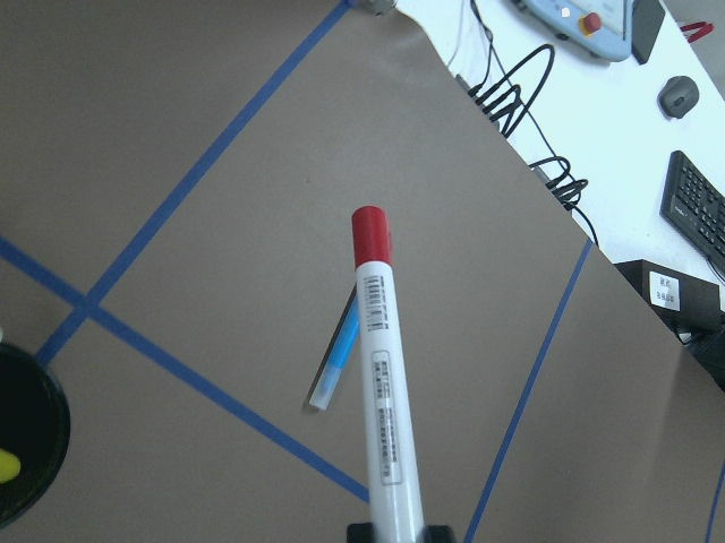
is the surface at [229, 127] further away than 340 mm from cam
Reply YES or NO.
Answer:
YES
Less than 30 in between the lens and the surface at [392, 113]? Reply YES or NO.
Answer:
YES
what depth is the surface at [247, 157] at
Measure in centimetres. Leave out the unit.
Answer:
43.1
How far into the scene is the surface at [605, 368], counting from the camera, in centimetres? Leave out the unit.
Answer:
64.2
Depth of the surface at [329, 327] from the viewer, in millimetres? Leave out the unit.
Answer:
451
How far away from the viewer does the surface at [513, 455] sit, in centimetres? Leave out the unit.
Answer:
54.4
